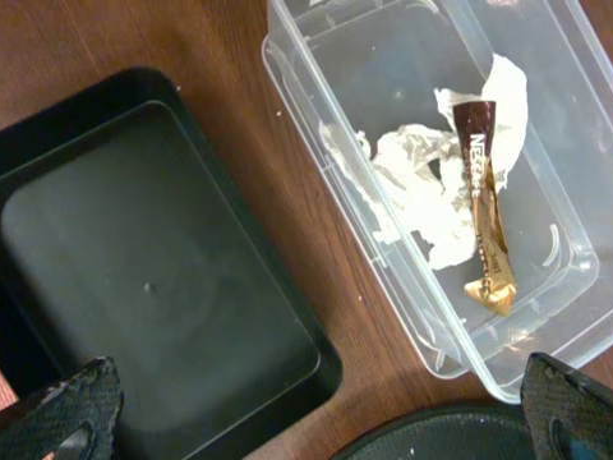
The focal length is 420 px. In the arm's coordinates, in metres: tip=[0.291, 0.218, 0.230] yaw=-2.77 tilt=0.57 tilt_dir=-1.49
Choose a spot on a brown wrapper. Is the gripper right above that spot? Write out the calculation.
Brown wrapper: pixel (493, 289)
Spot straight below the gripper: (270, 298)
Gap right in the image ≈ 0.179 m
Gap up in the image ≈ 0.008 m
Image right, in the arm's axes = (cos(yaw), sin(yaw)) = (cos(-2.77), sin(-2.77)) = (-0.932, -0.363)
Image up, in the arm's axes = (-sin(yaw), cos(yaw)) = (0.363, -0.932)
Move = gap right × image right + gap up × image up = 0.179 × (-0.932, -0.363) + 0.008 × (0.363, -0.932) = (-0.164, -0.072) m
New position = tip + move = (0.291, 0.218) + (-0.164, -0.072) = (0.127, 0.146) m
Length of the move = √((-0.164)² + (-0.072)²) = 0.179 m
Lined up (within 0.02 m)? 0.179 ≥ 0.02, so no
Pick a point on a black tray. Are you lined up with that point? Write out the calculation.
Black tray: pixel (96, 247)
Spot straight below the gripper: (270, 298)
Gap right in the image ≈ -0.130 m
Gap up in the image ≈ 0.039 m
Image right, in the arm's axes = (cos(yaw), sin(yaw)) = (cos(-2.77), sin(-2.77)) = (-0.932, -0.363)
Image up, in the arm's axes = (-sin(yaw), cos(yaw)) = (0.363, -0.932)
Move = gap right × image right + gap up × image up = -0.130 × (-0.932, -0.363) + 0.039 × (0.363, -0.932) = (0.135, 0.011) m
New position = tip + move = (0.291, 0.218) + (0.135, 0.011) = (0.426, 0.229) m
Length of the move = √(0.135² + 0.011²) = 0.135 m
Lined up (within 0.02 m)? 0.135 ≥ 0.02, so no
